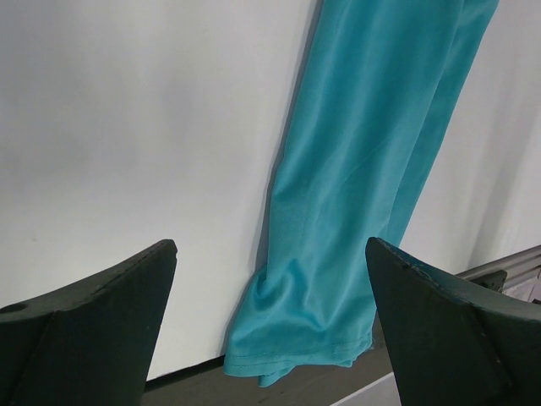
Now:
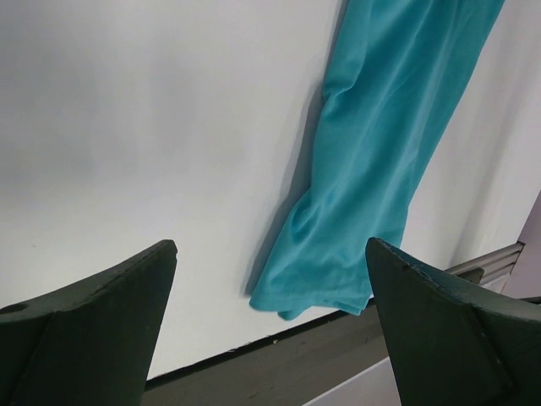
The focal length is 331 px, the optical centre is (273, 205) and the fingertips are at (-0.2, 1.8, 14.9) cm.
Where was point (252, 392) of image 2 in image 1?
[260, 398]
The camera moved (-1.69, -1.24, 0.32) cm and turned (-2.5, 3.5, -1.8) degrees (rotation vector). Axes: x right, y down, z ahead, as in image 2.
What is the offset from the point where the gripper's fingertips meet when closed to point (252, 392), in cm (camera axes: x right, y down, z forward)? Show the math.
In image 1: (260, 398)
Lens distortion: small
With the camera's turn undone = (260, 398) rotated by (2.5, -3.5, 1.8) degrees = (235, 379)
Parallax in x = 235 - 252 = -17 px
Pixels from centre = 235 - 273 = -38 px
Depth = (focal length × move right - pixels from centre × move ahead) / parallax = (331 × (-1.69) - (-38) × 0.32) / (-17) = (-559.39 - (-12.16)) / (-17) = -547.23 / (-17) = 32.2 cm
Right of the camera ≈ -2.1 cm
Down from the camera ≈ 18.4 cm
From the fingertips = (right, down, depth) - fingertips = (-2.1, 18.4, 32.2) - (-0.2, 1.8, 14.9) = (-1.9, 16.6, 17.3) cm
Would the fingertips close on that exact spot? no
